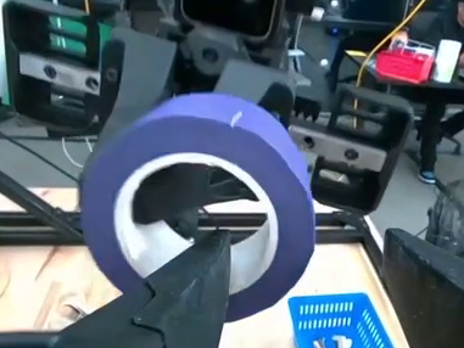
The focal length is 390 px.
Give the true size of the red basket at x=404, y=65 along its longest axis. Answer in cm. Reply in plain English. I'd say 33.4 cm.
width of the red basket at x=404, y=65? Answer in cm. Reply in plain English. About 19.0 cm across.
